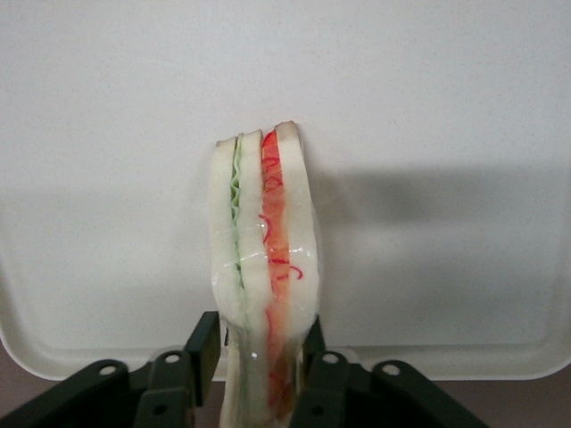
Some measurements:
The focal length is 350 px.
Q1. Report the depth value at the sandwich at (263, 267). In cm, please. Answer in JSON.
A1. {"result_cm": 14.1}

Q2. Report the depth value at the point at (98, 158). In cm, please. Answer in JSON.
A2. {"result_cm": 20.8}

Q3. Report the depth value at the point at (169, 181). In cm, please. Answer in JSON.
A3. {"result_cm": 20.8}

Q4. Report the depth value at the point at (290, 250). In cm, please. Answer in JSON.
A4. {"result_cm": 14.2}

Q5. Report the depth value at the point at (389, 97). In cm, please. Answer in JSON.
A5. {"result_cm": 18.4}

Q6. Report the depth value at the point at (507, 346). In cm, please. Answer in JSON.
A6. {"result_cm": 21.9}

